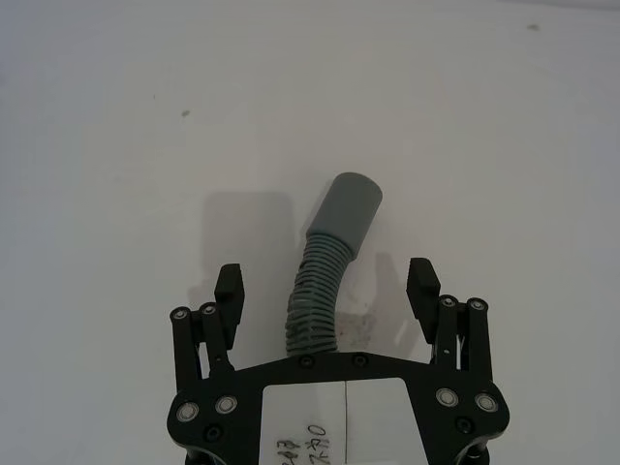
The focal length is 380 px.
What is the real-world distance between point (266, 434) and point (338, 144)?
0.641ft

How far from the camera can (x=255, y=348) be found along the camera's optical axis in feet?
0.683

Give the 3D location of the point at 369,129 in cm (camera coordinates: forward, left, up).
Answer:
(26.4, -4.0, 7.2)

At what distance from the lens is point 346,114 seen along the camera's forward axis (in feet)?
0.877

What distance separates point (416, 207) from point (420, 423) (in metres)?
0.161

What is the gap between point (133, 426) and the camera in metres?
0.189

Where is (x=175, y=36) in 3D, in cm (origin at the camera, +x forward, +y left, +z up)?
(29.4, 10.6, 15.3)

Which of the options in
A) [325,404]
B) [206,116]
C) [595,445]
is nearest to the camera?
[325,404]

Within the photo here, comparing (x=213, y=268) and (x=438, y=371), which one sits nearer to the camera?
(x=438, y=371)

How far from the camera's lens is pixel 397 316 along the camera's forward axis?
0.702 ft

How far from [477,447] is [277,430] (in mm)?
55

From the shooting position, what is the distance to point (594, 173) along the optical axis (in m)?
0.254

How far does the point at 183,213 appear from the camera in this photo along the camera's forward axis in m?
0.235

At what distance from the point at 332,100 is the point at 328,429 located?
0.226 metres

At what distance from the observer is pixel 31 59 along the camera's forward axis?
0.282 meters

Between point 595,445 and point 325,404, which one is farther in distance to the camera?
point 595,445

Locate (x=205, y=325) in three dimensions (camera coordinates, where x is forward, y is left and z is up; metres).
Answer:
(0.145, 0.041, -0.035)

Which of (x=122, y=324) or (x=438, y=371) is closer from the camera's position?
(x=438, y=371)

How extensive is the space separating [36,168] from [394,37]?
27.5 centimetres

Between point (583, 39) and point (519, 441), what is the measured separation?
0.307 m

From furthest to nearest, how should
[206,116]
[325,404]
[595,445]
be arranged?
[206,116], [595,445], [325,404]

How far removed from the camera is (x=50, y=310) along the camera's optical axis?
0.214 meters

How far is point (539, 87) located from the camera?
0.928 ft
